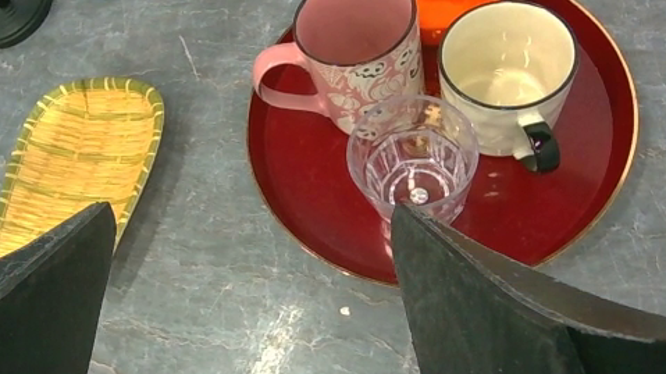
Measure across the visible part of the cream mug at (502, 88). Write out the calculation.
True size ≈ 11.4 cm
Edge pixels: (490, 155), (518, 2)
Size in the image = √((518 − 490)² + (155 − 2)²) = 156 px
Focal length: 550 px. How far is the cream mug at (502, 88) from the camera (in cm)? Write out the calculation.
Distance = focal length × true size ÷ size in the image = 550 × 11.4 ÷ 156 = 40.2 cm
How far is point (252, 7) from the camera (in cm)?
58.5
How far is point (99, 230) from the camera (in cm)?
13.4
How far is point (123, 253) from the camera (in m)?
0.50
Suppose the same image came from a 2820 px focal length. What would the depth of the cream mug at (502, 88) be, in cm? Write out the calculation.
Distance = focal length × true size ÷ size in the image = 2820 × 11.4 ÷ 156 = 206.1 cm
